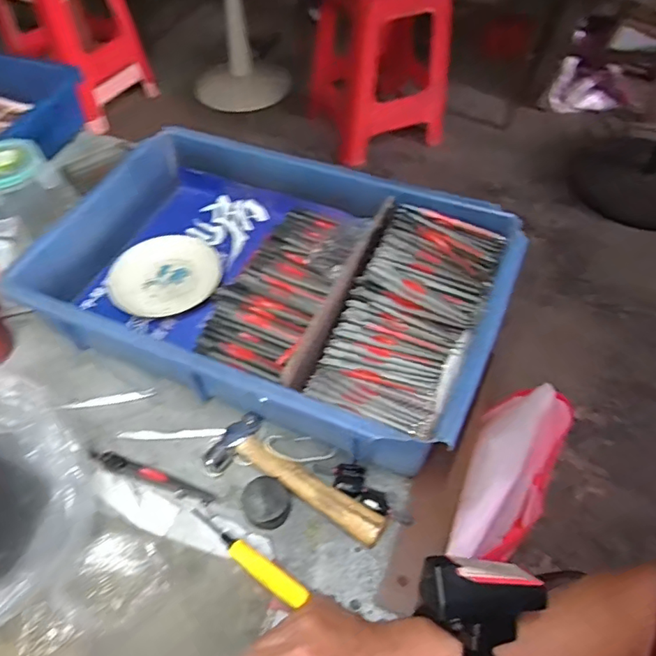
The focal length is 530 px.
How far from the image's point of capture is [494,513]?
0.87m

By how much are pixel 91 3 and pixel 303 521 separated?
207.6 cm

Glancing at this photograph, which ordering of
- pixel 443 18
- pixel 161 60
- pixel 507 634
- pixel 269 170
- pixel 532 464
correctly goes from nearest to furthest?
1. pixel 507 634
2. pixel 269 170
3. pixel 532 464
4. pixel 443 18
5. pixel 161 60

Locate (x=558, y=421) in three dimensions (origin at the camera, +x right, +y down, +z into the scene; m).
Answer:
(0.410, 0.170, 0.968)

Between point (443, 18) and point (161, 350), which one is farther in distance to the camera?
point (443, 18)

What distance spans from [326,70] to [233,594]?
73.39 inches

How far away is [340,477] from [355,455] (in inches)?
0.89

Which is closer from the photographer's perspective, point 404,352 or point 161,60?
point 404,352

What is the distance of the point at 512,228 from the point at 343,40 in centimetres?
154.4

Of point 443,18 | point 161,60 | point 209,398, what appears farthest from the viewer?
point 161,60

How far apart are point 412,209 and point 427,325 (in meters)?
0.13

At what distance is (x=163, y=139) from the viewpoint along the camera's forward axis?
0.62 m

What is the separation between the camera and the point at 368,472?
0.44 meters

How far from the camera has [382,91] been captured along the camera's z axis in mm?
2089

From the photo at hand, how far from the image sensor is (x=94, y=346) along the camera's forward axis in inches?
20.27

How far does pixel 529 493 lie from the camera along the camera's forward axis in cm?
88.5

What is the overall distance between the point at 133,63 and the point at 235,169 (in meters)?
1.68

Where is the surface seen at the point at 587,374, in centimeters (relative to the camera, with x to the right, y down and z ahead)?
(60.4, 11.3, 128.3)

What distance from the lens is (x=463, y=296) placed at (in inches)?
20.24

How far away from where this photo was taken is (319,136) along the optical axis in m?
1.94

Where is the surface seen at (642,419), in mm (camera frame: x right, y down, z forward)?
(677, 203, 1184)

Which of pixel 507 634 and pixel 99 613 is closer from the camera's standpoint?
pixel 507 634

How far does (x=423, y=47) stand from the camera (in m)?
1.82
